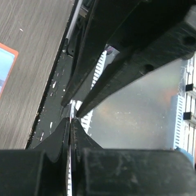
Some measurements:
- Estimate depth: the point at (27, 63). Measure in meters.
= 0.379
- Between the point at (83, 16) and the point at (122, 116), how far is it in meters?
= 0.302
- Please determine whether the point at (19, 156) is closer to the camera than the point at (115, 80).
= Yes
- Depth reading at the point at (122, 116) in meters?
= 0.520
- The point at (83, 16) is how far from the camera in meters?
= 0.485
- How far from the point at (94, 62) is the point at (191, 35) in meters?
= 0.061
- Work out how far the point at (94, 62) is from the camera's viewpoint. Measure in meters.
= 0.132
